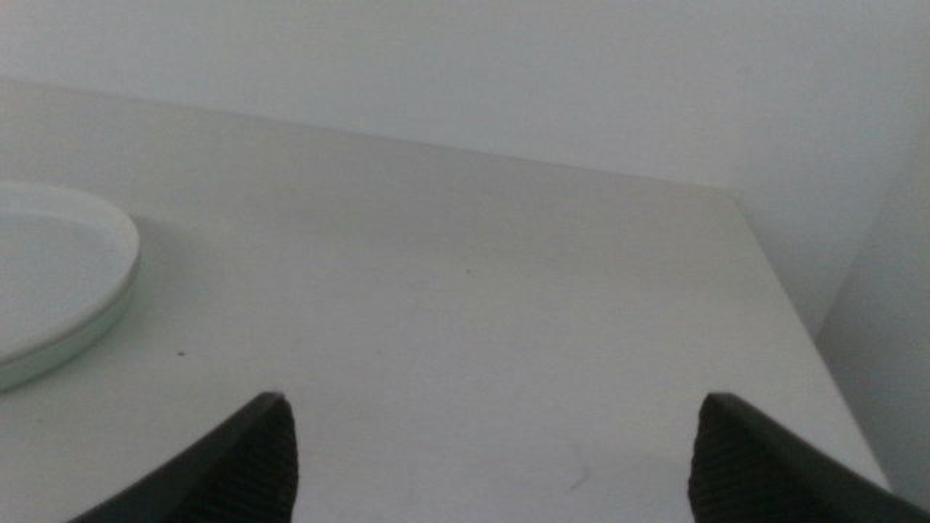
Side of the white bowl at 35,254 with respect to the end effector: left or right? Left, judging by the image.
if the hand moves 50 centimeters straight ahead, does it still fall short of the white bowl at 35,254 Nope
